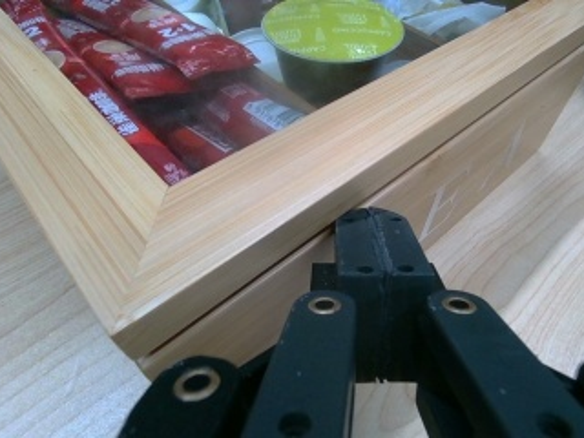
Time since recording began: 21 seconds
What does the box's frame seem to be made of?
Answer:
It seems to be made of light-coloured wood.
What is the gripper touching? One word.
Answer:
Box
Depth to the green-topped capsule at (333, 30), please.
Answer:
The green-topped capsule at (333, 30) sits about 14.3 centimeters away.
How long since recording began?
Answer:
21 seconds
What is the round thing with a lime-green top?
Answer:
A sealed capsule or small cup
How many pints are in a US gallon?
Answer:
8 pints
